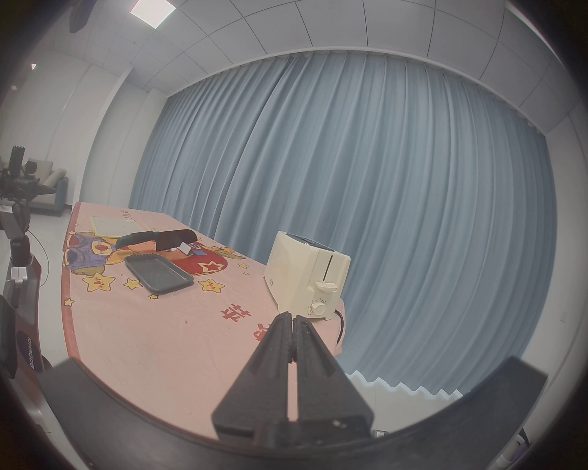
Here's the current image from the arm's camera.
measured depth of the spot at pixel (418, 123): 816 mm.
the spot at pixel (345, 114) or the spot at pixel (333, 270) in front: The spot at pixel (333, 270).
the spot at pixel (223, 237) depth beyond the spot at pixel (228, 263): 805 mm.
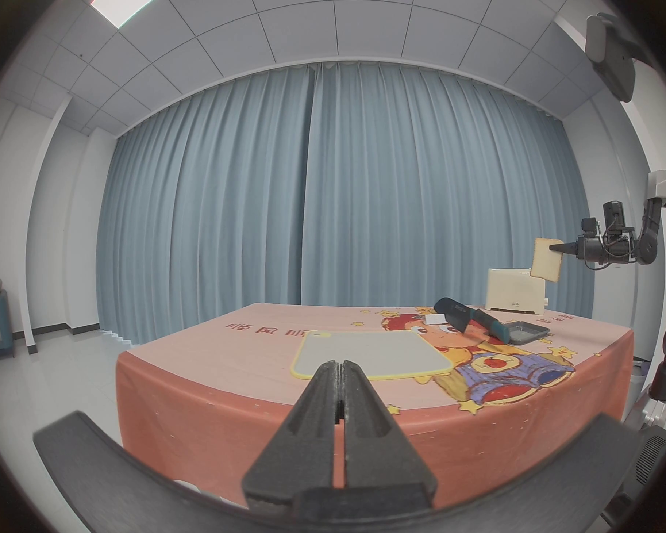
measured depth of the spot at pixel (241, 200): 1274 mm.
the spot at pixel (291, 338) or the spot at pixel (239, 182) in front: The spot at pixel (291, 338).
the spot at pixel (357, 170) depth beyond the spot at pixel (451, 363): 979 mm.
